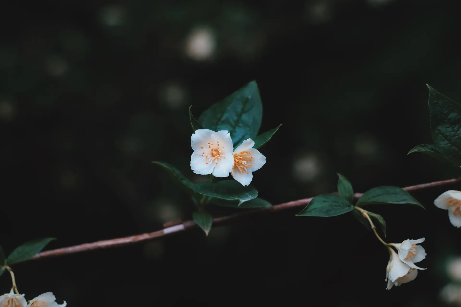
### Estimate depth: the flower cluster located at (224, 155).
39.2 cm

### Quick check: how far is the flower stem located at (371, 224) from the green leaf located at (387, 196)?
2.2 cm

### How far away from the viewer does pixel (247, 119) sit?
43.2 cm

